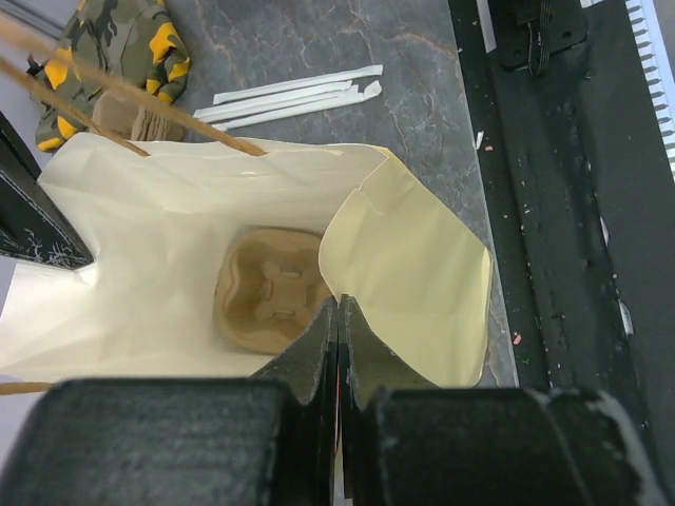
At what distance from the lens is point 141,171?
226 mm

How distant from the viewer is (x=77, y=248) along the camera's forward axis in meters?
0.230

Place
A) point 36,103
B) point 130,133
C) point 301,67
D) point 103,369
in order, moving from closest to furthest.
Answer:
point 103,369
point 301,67
point 130,133
point 36,103

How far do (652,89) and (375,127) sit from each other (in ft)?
0.783

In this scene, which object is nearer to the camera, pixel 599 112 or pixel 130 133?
pixel 599 112

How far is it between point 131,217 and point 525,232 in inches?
12.05

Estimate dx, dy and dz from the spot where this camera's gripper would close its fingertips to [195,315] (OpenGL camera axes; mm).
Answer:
(-87, -18, -98)

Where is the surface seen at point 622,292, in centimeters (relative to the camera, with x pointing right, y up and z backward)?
(21.8, -3.0, -32.0)

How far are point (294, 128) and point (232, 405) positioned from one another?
48.2cm

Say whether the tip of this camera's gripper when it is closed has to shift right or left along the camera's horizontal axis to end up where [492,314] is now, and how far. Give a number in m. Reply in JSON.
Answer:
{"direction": "right", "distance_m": 0.133}

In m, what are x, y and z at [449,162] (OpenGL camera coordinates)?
(0.102, 0.088, -0.396)

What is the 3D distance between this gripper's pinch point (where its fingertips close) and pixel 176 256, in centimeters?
13.9

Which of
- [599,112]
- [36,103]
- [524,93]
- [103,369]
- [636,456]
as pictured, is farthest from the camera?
[36,103]

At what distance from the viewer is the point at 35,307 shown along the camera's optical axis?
227 millimetres

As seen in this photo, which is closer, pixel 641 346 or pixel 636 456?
pixel 636 456

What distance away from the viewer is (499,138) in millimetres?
378

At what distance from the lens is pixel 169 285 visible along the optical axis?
246 millimetres

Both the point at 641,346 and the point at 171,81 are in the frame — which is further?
the point at 171,81

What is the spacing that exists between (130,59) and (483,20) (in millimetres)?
487

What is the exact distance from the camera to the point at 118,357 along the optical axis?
0.796 feet

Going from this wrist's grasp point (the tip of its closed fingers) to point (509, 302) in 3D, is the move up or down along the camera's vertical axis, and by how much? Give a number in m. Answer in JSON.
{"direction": "down", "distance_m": 0.023}

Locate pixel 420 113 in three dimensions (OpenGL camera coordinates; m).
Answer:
(0.077, 0.142, -0.416)

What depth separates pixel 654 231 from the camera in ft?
1.032

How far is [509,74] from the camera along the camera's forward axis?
1.238 ft

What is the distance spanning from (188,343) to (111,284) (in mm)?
59

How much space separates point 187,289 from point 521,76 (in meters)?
0.338

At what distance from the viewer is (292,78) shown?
49.4 cm
